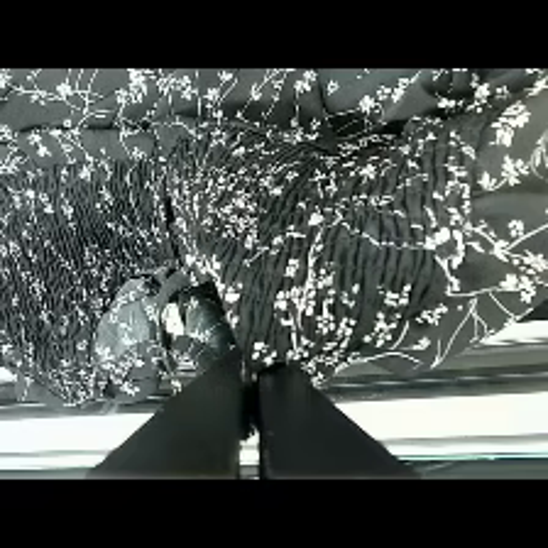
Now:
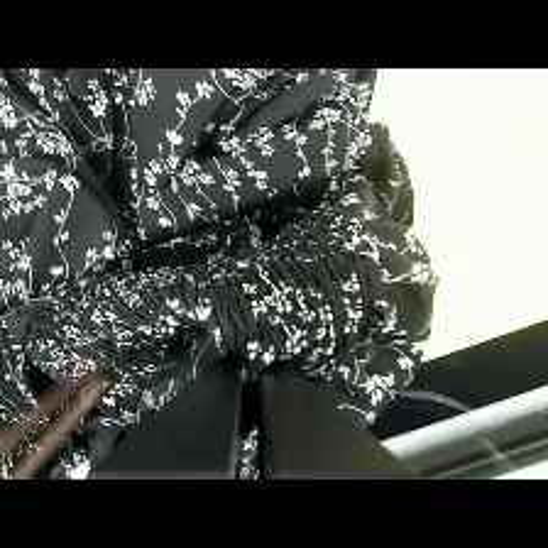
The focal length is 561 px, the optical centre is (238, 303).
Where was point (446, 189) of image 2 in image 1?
out of view
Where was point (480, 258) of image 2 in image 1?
out of view
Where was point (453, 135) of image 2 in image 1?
out of view
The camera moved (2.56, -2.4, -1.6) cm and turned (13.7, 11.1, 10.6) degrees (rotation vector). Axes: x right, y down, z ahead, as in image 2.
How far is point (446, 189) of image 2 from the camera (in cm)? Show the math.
In image 1: out of view, so can't triangulate
Depth ≈ 32.5 cm
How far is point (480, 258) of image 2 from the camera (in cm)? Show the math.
In image 1: out of view, so can't triangulate
Depth ≈ 32.9 cm
